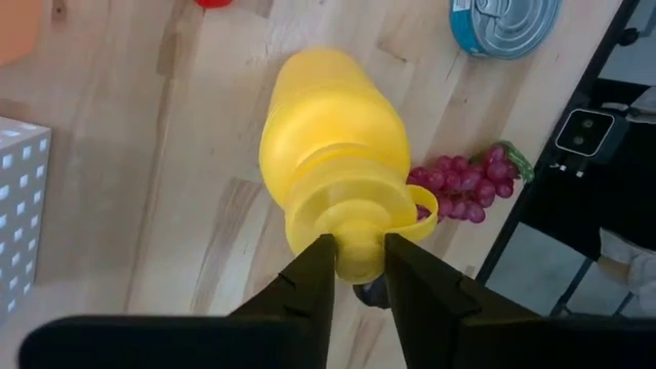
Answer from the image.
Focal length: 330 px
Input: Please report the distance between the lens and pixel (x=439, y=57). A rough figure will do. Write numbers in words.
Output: Twenty-nine centimetres.
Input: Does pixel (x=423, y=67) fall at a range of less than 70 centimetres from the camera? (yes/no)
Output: Yes.
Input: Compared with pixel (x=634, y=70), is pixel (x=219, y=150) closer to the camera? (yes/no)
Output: Yes.
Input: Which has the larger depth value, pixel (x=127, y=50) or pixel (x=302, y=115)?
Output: Pixel (x=127, y=50).
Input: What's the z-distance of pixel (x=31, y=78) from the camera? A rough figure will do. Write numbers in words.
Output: Twenty-two centimetres.
